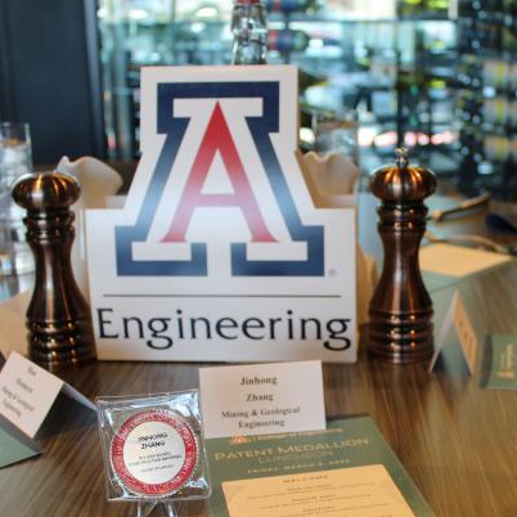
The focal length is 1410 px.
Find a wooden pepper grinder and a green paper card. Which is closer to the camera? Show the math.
Wooden pepper grinder: pixel (401, 265), depth ≈ 116.7 cm
Green paper card: pixel (318, 507), depth ≈ 91.6 cm
Compare the depths: 91.6 < 116.7
Answer: green paper card
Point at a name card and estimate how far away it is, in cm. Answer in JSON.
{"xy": [263, 399], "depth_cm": 103.3}
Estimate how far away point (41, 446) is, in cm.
101.0
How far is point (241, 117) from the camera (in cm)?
115.6
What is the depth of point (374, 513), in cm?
90.6
